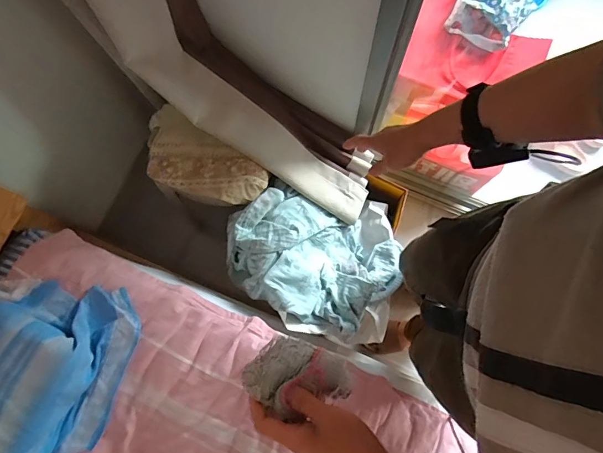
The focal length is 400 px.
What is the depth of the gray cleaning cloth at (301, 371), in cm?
43.5
